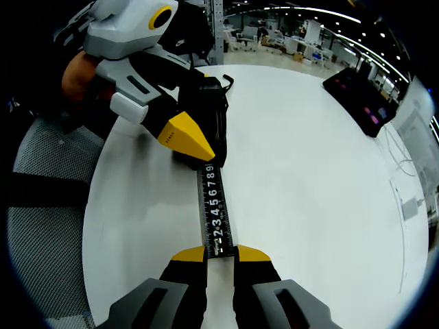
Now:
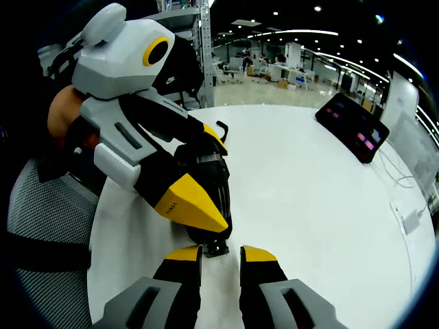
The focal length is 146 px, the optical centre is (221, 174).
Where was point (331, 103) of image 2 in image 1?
[340, 75]
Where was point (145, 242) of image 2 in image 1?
[145, 175]
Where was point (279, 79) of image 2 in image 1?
[295, 52]
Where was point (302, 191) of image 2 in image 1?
[300, 141]
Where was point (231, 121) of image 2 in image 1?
[238, 77]
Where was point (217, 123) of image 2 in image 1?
[223, 76]
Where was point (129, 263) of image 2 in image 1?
[127, 197]
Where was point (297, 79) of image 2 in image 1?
[313, 55]
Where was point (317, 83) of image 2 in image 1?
[334, 63]
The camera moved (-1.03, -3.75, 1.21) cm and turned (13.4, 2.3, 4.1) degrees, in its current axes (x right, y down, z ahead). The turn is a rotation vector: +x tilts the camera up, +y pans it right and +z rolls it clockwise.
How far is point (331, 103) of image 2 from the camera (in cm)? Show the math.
Same point in image 1: (340, 75)
Lens distortion: too large to triangulate
Estimated depth ≈ 32.7 cm
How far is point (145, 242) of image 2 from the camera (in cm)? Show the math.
Same point in image 1: (145, 175)
Lens distortion: too large to triangulate
Estimated depth ≈ 15.5 cm
